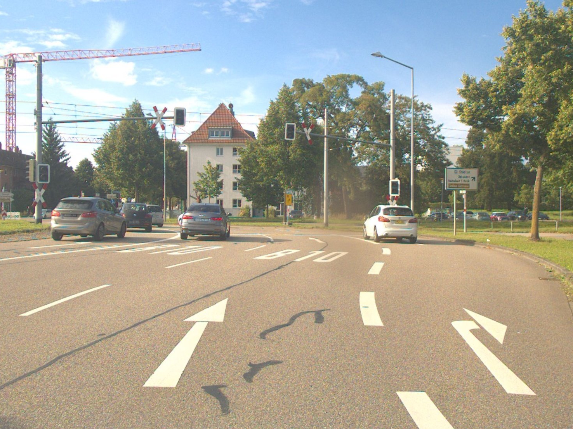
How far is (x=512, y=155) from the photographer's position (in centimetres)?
2921

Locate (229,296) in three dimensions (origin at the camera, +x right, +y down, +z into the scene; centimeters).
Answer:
(-93, 127, 1022)

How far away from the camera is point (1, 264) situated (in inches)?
562

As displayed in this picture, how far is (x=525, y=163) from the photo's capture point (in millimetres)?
28929

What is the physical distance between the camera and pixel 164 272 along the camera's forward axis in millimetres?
13480

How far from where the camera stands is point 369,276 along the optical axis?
44.0 ft

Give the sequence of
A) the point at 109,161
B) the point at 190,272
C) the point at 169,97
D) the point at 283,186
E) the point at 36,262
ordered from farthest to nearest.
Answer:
the point at 109,161 → the point at 283,186 → the point at 169,97 → the point at 36,262 → the point at 190,272

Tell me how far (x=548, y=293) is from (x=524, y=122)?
15.8 meters

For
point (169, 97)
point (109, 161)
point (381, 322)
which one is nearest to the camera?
point (381, 322)

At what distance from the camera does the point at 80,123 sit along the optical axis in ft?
110

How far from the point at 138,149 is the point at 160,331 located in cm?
5794

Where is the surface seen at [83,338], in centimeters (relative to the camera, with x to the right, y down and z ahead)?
(-224, 131, 691)

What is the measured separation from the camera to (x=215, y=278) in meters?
12.6

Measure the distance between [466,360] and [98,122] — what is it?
30515 mm

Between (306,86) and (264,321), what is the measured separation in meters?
53.8

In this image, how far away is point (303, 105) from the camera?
57171mm

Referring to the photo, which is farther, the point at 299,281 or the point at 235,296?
the point at 299,281

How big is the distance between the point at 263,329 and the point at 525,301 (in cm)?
498

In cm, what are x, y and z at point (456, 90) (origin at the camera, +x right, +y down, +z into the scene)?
(742, -520, 2747)

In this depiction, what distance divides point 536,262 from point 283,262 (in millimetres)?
7142

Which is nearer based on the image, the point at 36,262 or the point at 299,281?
the point at 299,281

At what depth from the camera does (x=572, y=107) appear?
1674 centimetres

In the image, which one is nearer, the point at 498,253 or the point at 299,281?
the point at 299,281
